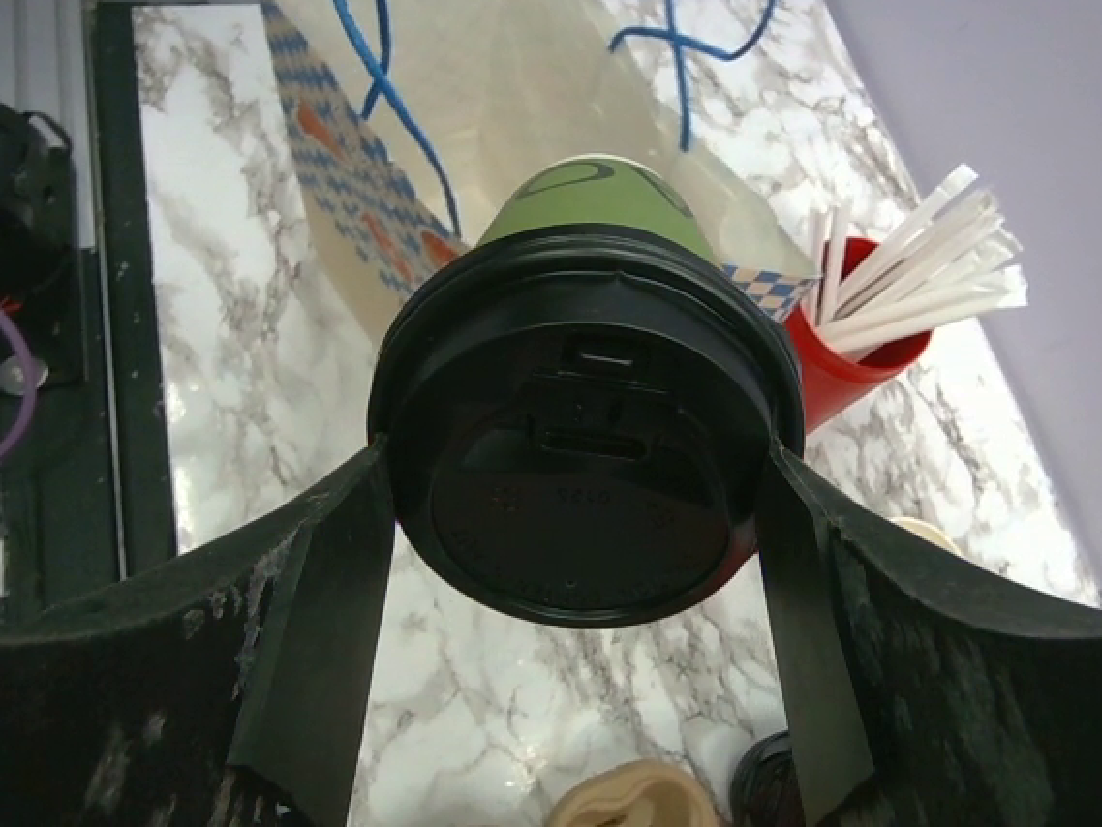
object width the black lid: 75 mm
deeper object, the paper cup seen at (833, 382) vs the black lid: the paper cup
